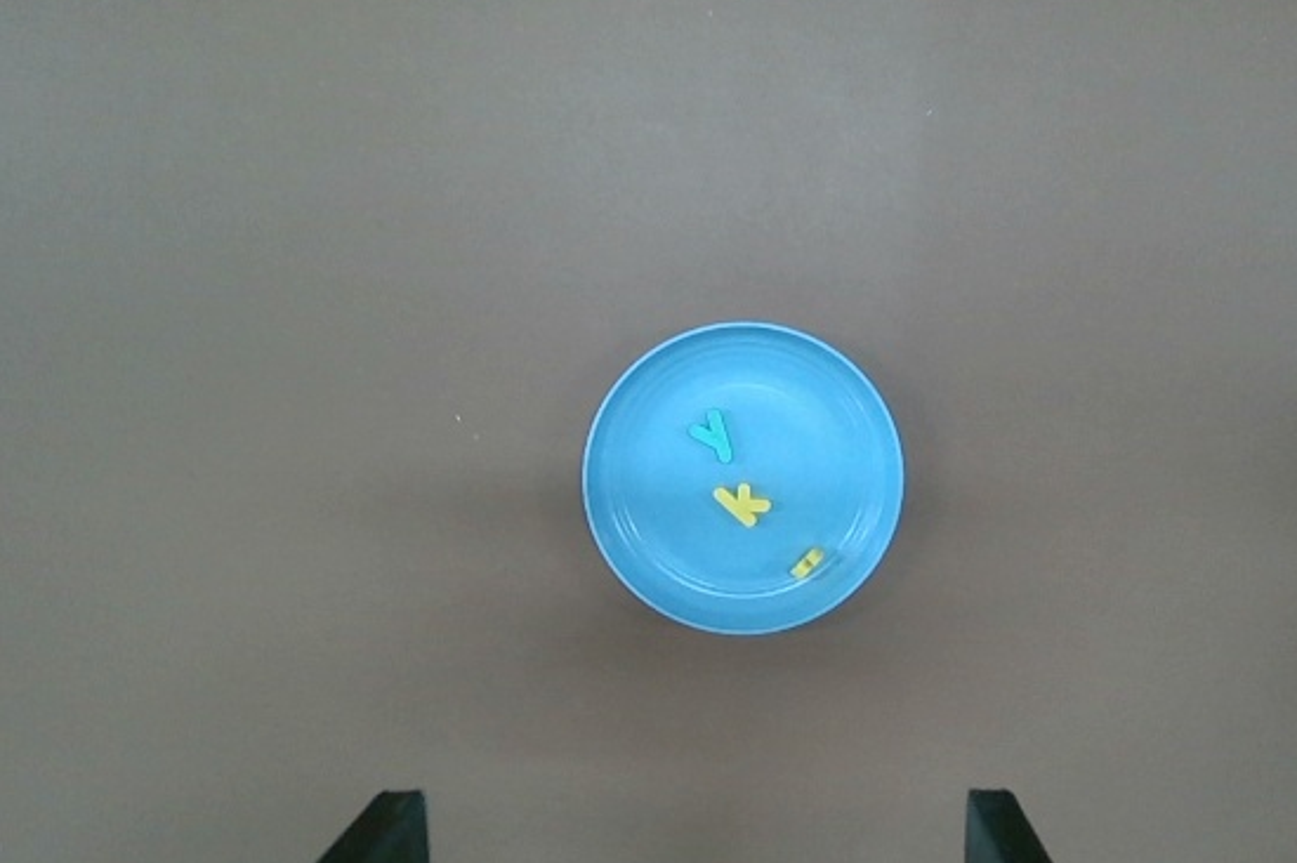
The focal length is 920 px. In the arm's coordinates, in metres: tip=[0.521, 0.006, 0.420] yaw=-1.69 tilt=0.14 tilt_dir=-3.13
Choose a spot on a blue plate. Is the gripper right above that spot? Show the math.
Blue plate: at (659, 524)
Spot straight below the gripper: (728, 414)
Gap right in the image ≈ -0.045 m
Gap up in the image ≈ -0.070 m
Image right, in the arm's axes = (cos(yaw), sin(yaw)) = (cos(-1.69), sin(-1.69)) = (-0.119, -0.993)
Image up, in the arm's axes = (-sin(yaw), cos(yaw)) = (0.993, -0.119)
Move = gap right · image right + gap up · image up = -0.045 · (-0.119, -0.993) + (-0.070) · (0.993, -0.119) = (-0.064, 0.053) m
Target = tip + move = (0.521, 0.006) + (-0.064, 0.053) = (0.457, 0.059) m
Length of the move = √((-0.064)² + 0.053²) = 0.083 m
Lined up (within 0.02 m)? 0.083 ≥ 0.02, so no
